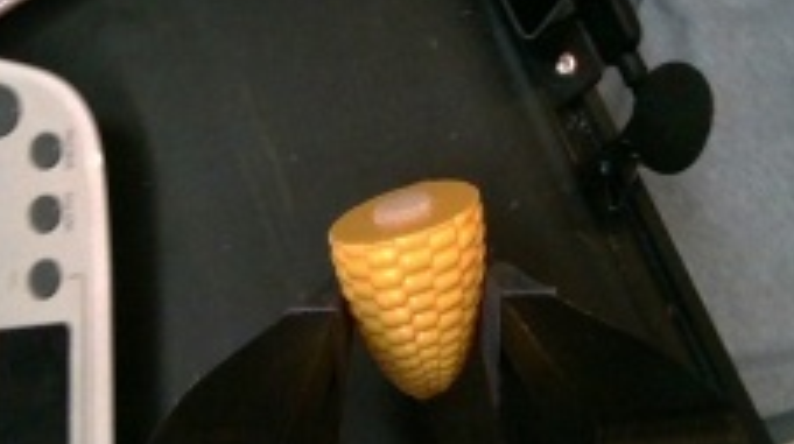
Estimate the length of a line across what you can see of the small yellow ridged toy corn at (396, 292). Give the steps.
Real size ≈ 3.0 cm
Edge pixels: (349, 297), (481, 285)
Size in pixels = √((481 - 349)² + (297 - 285)²) = 133 px
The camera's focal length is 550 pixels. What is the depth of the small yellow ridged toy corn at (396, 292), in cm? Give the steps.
Depth = focal length × real size / size in pixels = 550 × 3.0 / 133 = 12.4 cm
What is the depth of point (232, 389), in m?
0.088
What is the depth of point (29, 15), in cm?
19.5
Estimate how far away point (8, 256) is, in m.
0.158
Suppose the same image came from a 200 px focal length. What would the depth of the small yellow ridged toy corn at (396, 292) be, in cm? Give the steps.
Depth = focal length × real size / size in pixels = 200 × 3.0 / 133 = 4.5 cm
